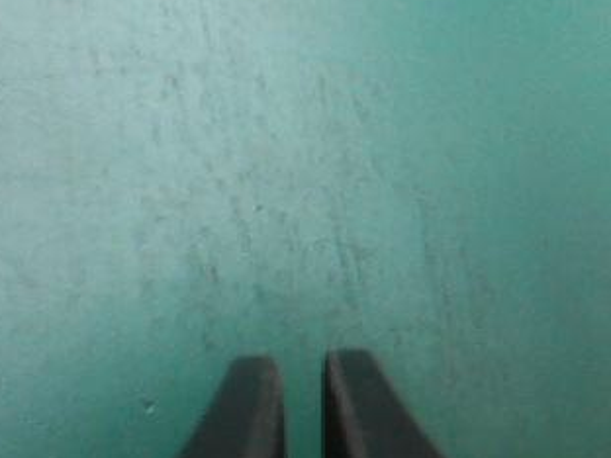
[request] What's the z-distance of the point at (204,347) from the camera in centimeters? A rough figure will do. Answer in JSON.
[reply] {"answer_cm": 27}
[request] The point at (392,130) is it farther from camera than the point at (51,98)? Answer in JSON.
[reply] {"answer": true}
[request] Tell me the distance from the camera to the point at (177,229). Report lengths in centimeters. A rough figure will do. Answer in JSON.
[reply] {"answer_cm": 28}
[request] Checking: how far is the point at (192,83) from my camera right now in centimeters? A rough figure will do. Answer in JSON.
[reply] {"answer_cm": 30}
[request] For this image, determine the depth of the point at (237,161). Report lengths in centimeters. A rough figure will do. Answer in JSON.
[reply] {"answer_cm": 31}
